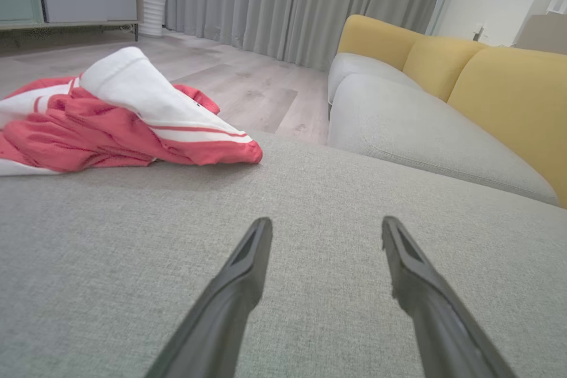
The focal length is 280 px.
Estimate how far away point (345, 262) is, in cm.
22.5
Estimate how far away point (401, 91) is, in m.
1.163
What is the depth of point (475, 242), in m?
0.290
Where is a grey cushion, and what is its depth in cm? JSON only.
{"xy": [395, 125], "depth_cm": 73.0}
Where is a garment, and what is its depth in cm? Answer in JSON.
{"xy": [109, 117], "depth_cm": 23.9}
